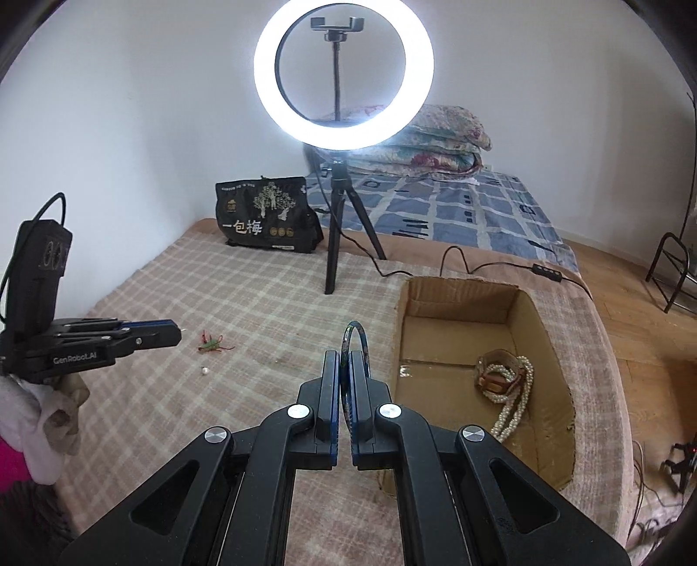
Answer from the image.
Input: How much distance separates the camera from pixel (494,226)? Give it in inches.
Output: Roughly 24.4 inches.
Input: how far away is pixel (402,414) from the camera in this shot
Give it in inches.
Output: Roughly 3.0 inches.
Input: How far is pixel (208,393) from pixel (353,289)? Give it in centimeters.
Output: 25.9 centimeters
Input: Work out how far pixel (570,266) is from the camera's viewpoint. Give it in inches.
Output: 17.9 inches, roughly.
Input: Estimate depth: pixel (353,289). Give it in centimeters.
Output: Maybe 41.8 centimeters.
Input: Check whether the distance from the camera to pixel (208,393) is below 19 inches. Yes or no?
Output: Yes.
